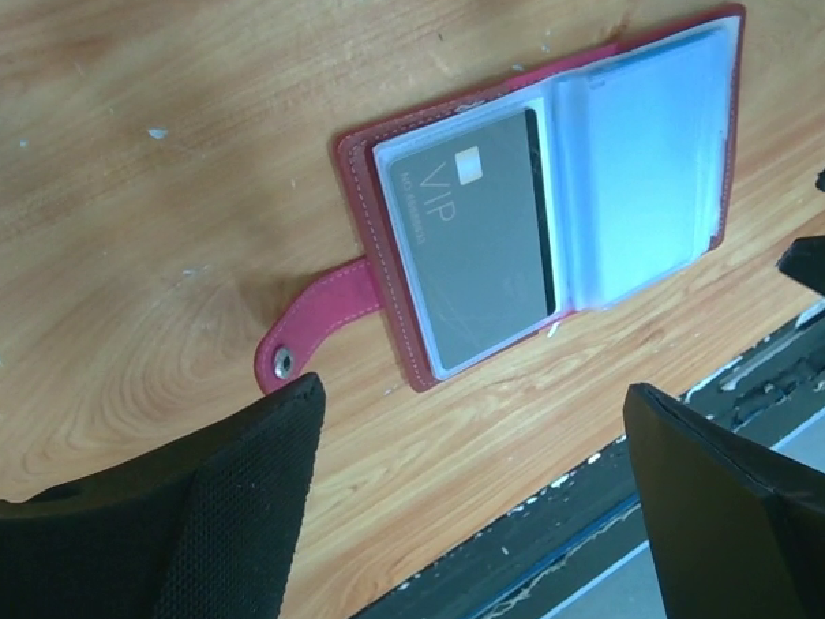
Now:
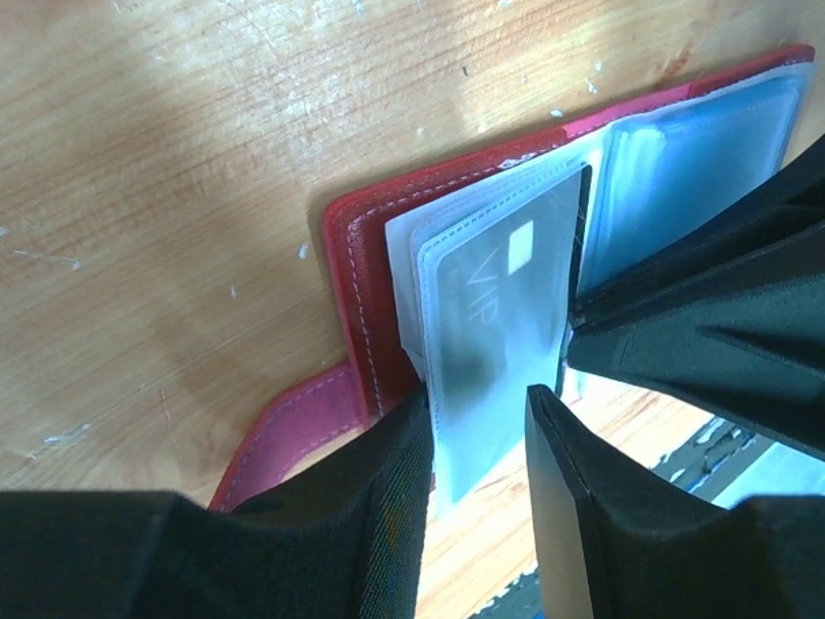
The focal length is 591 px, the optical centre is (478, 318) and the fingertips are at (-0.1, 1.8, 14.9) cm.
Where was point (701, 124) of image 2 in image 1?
[629, 73]
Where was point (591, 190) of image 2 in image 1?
[539, 129]
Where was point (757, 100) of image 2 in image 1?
[683, 52]
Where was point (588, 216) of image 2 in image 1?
[541, 150]
